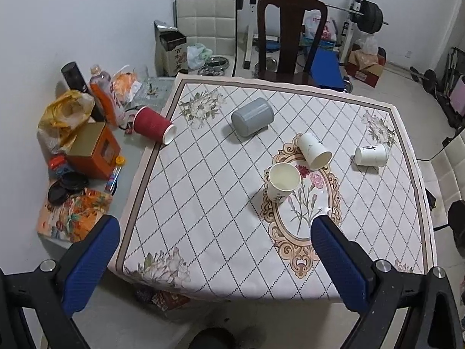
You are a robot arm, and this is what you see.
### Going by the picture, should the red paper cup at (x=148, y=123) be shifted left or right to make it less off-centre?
Right

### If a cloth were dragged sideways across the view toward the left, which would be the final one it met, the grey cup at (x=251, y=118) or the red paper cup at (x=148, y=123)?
The red paper cup

